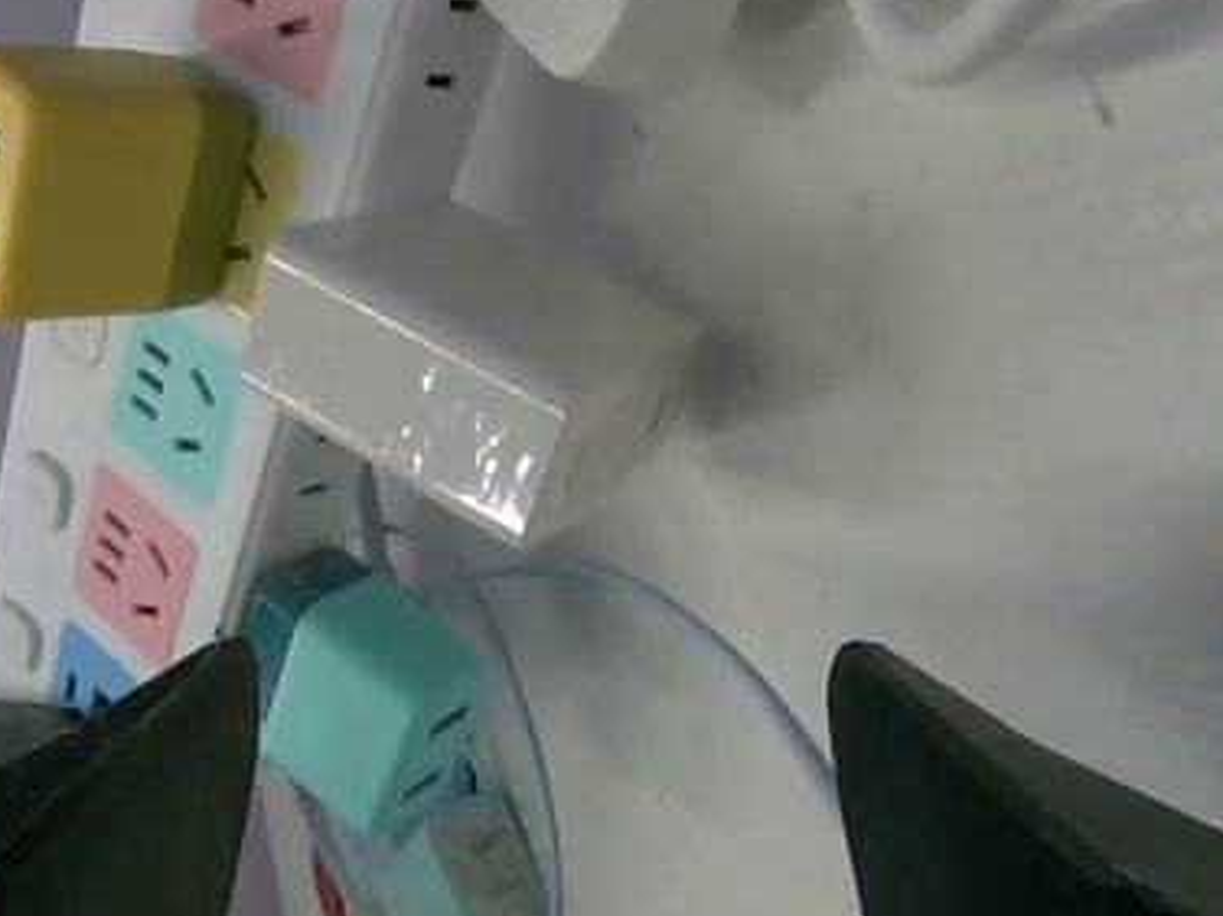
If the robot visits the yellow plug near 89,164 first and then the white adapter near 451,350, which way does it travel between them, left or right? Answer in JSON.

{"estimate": "right"}

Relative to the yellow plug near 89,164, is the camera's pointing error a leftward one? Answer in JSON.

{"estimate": "no"}

